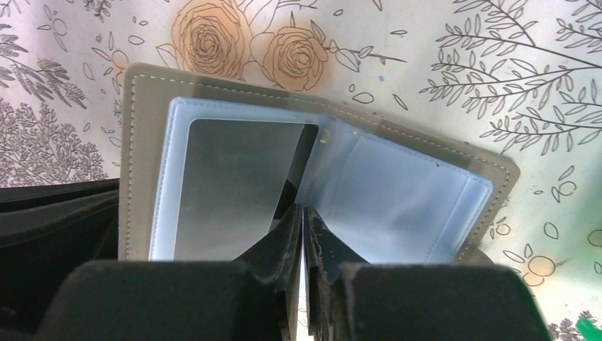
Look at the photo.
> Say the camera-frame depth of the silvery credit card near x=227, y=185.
4.8 inches.
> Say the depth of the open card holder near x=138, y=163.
4.1 inches.
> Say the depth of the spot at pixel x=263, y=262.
3.1 inches.
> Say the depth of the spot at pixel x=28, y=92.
6.9 inches.
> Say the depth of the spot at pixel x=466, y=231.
5.0 inches.
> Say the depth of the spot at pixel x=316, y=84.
5.2 inches.
